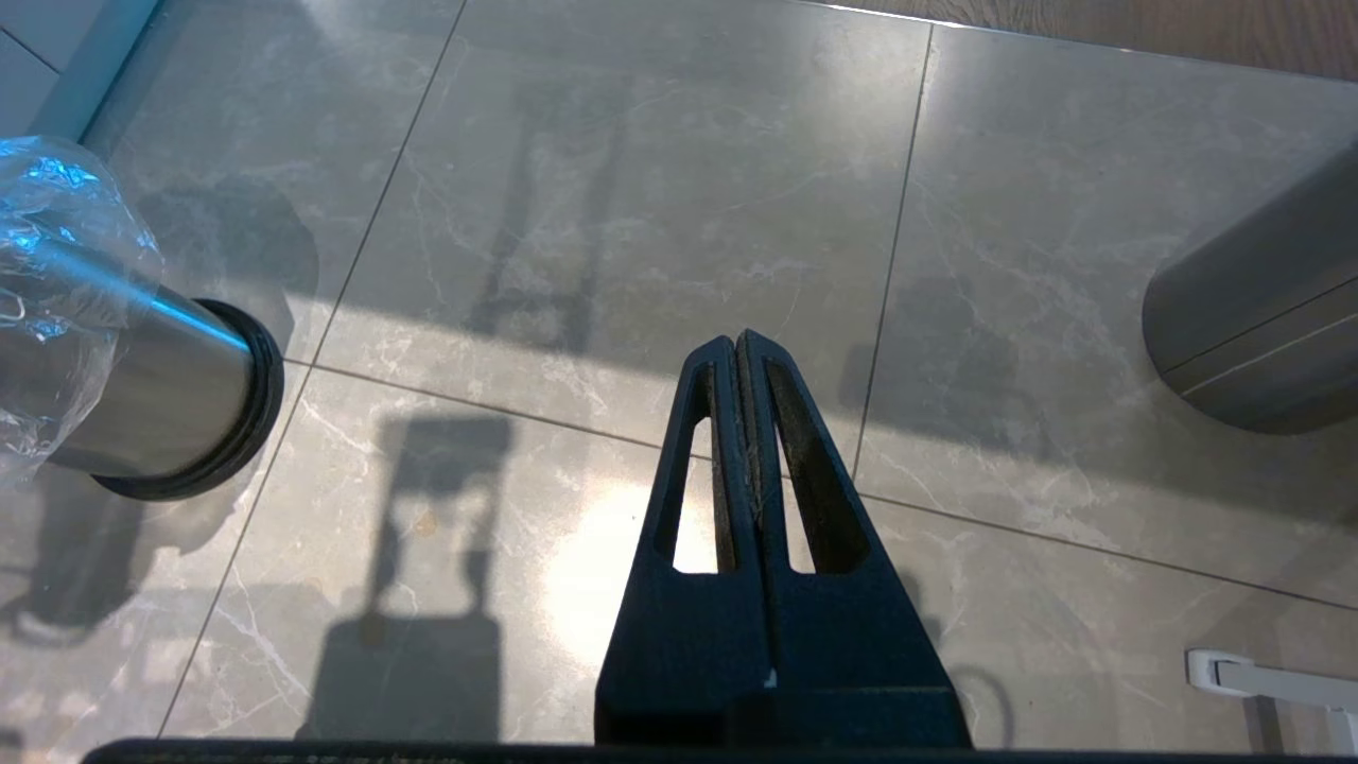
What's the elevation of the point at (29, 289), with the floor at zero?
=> 25.9 centimeters.
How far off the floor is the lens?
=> 67.2 centimeters.
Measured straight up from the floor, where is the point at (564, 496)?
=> 0.0 centimeters.
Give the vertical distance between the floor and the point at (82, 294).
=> 22.8 centimeters.
